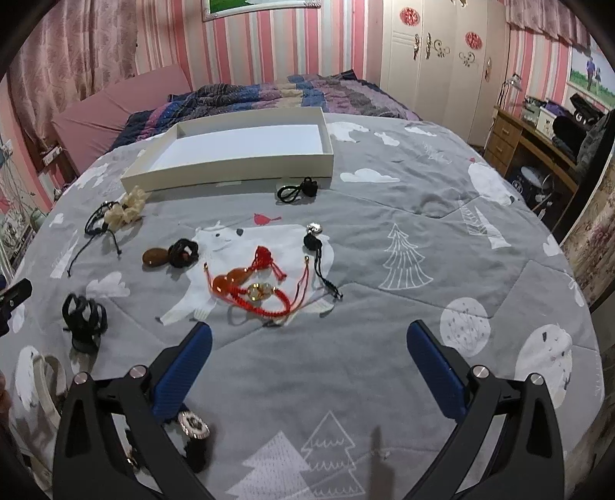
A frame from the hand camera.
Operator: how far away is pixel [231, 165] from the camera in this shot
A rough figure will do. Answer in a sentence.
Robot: The camera is separated from pixel [231, 165] by 28 cm.
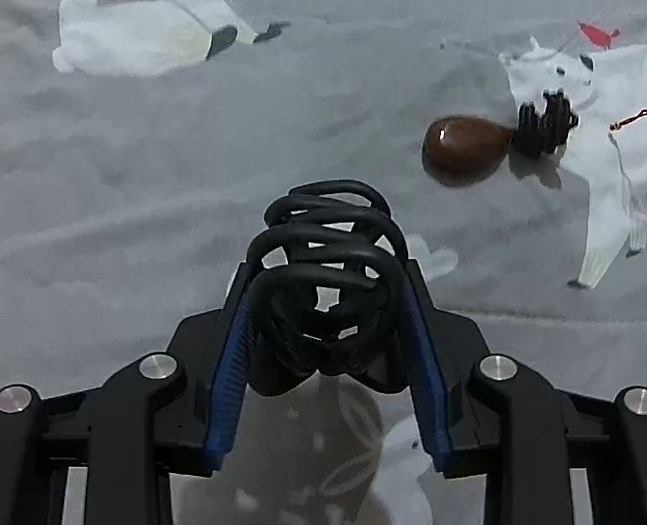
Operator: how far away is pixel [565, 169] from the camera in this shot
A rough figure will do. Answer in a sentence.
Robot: The camera is separated from pixel [565, 169] by 19 cm.
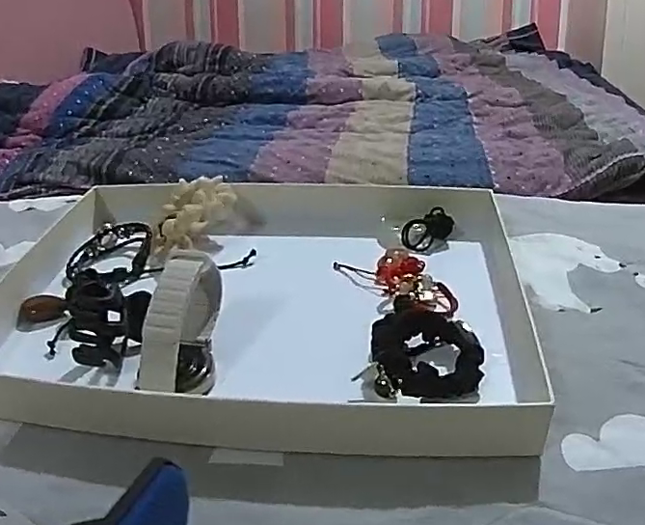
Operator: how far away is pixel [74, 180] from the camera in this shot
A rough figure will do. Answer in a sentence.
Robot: The camera is separated from pixel [74, 180] by 126 cm.
